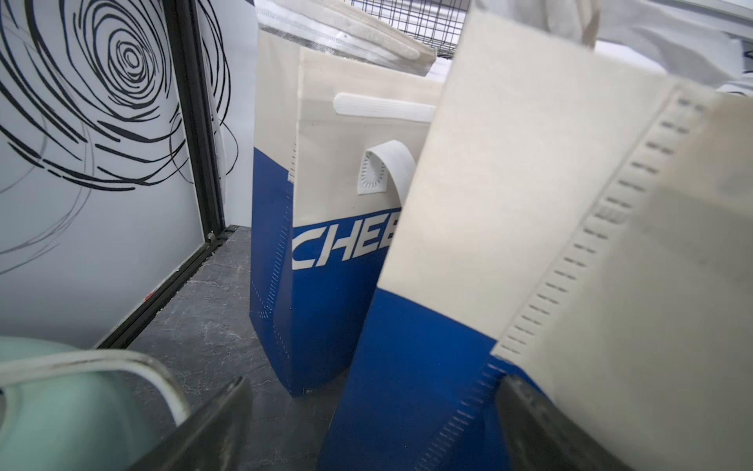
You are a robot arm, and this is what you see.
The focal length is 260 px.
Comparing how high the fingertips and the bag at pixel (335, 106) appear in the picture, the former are lower.
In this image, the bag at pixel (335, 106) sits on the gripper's left.
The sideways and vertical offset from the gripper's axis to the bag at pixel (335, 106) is 19 millimeters to the left and 83 millimeters up.
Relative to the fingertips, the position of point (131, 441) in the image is lower.
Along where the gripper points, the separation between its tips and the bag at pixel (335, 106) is 86 millimeters.
